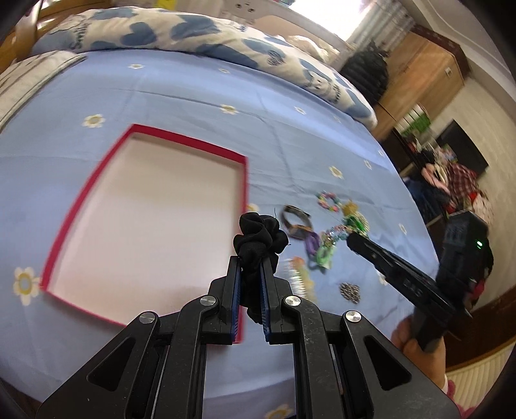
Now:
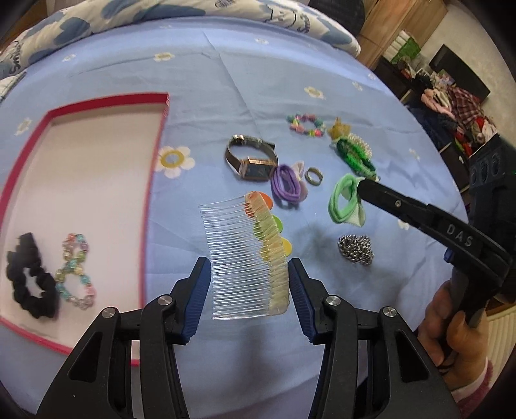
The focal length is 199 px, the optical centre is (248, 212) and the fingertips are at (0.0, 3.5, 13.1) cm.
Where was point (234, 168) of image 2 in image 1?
[286, 228]
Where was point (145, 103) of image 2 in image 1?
[225, 157]
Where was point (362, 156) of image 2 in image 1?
[362, 230]
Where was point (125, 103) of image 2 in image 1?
[207, 150]
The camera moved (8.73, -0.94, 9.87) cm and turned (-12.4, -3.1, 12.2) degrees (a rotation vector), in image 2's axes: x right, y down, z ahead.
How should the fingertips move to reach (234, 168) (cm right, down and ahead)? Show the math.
Same point in image 1: (286, 228)
Lens distortion: small
Without the rotation = (286, 228) rotated by (12.4, 3.1, -12.2) degrees = (296, 175)
Shift in x = 296 - 234 = 62 px
Pixels from centre = 296 - 248 = 48 px
Depth = (focal length * move right - pixels from centre * move ahead) / shift = (199 * 8.73 - 48 * 9.87) / 62 = (1737.27 - 473.76) / 62 = 1263.51 / 62 = 20.4 cm
Right of the camera = (x - centre x) * depth / focal length = (234 - 248) * 20.4 / 199 = -1.4 cm
Down from the camera = (y - centre y) * depth / focal length = (168 - 212) * 20.4 / 199 = -4.5 cm
Offset = (right, down, depth) - fingertips = (-1.4, -4.5, 20.4) - (0.0, 3.5, 13.1) = (-1.4, -8.0, 7.3) cm
Between the fingers? no
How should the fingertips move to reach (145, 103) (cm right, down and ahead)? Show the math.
Same point in image 1: (225, 157)
Lens distortion: too large to triangulate
Estimated depth: about 21.2 cm
Right of the camera: about -13.9 cm
Down from the camera: about -14.6 cm
Offset = (right, down, depth) - fingertips = (-13.9, -14.6, 21.2) - (0.0, 3.5, 13.1) = (-13.9, -18.1, 8.1) cm
Between the fingers? no
